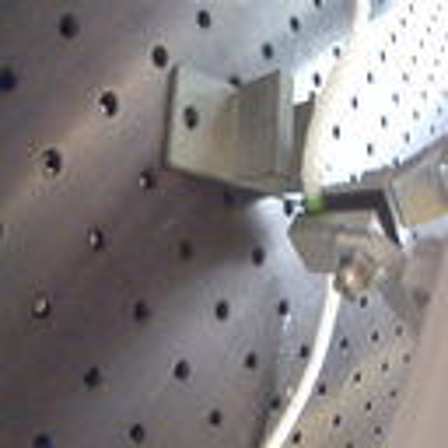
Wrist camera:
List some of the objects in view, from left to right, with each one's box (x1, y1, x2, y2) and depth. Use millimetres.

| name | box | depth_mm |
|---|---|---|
| gray metal bracket | [168, 66, 312, 192] | 132 |
| white cable | [301, 0, 371, 210] | 121 |

